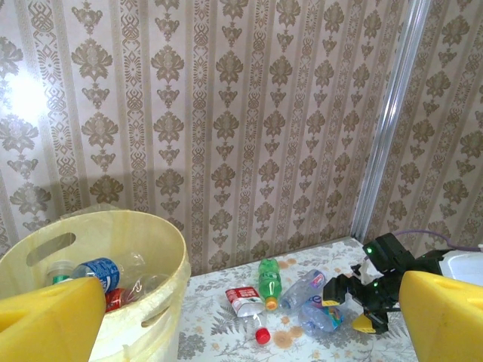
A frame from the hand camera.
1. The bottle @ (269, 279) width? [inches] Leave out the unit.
2.3
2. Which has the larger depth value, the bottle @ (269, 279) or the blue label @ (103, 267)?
bottle
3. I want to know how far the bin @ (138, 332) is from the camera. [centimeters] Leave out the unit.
37.9
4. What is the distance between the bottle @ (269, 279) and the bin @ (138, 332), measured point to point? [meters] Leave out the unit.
0.445
